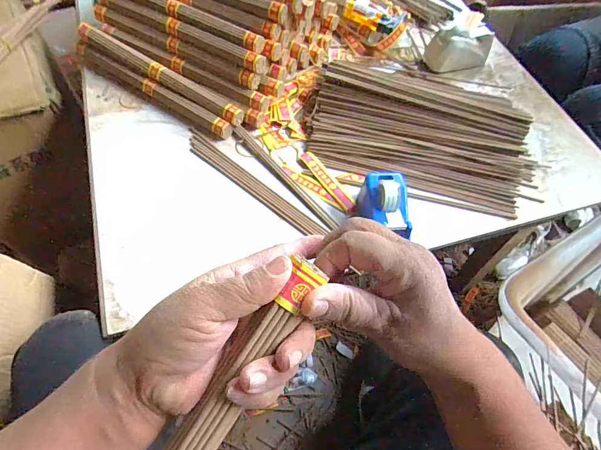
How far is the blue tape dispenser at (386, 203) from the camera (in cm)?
48.8
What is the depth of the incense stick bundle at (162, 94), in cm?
58.4
